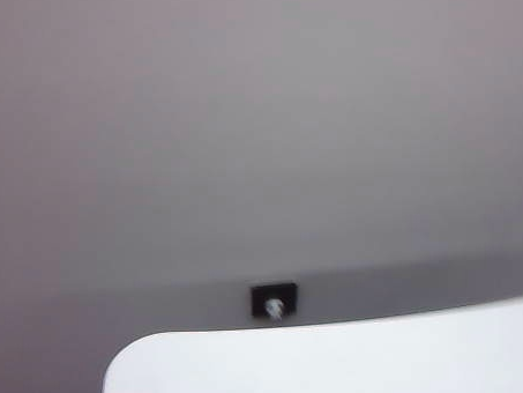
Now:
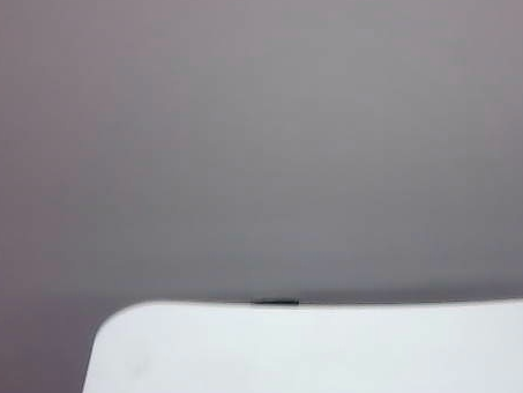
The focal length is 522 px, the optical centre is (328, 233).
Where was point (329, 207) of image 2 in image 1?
[323, 197]
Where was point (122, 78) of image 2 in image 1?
[109, 89]
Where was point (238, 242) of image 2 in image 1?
[236, 234]
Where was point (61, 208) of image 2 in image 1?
[61, 215]
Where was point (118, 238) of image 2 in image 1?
[119, 239]
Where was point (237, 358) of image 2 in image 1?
[242, 385]
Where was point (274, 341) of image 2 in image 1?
[276, 365]
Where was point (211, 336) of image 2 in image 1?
[217, 364]
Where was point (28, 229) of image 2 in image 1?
[31, 237]
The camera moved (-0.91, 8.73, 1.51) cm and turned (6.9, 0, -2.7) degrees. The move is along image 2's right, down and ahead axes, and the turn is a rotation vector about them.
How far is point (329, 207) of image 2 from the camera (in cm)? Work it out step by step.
In image 1: (323, 197)
Lens distortion: small
Corrected for the turn = (323, 197) rotated by (-6.9, 0, 2.7) degrees = (323, 260)
Disparity in y = 260 - 207 = 53 px
Pixels from centre = 260 - 233 = 27 px
Depth = (focal length * move down - pixels from centre * move ahead) / disparity = (522 * 8.73 - 27 * 1.51) / 53 = (4557.06 - 40.77) / 53 = 4516.29 / 53 = 85.2 cm
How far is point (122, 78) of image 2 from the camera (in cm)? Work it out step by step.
In image 1: (109, 89)
Lens distortion: small
Corrected for the turn = (109, 89) rotated by (-6.9, 0, 2.7) degrees = (120, 145)
Disparity in y = 145 - 78 = 67 px
Pixels from centre = 145 - 233 = -88 px
Depth = (focal length * move down - pixels from centre * move ahead) / disparity = (522 * 8.73 - (-88) * 1.51) / 67 = (4557.06 - (-132.88)) / 67 = 4689.94 / 67 = 70.0 cm
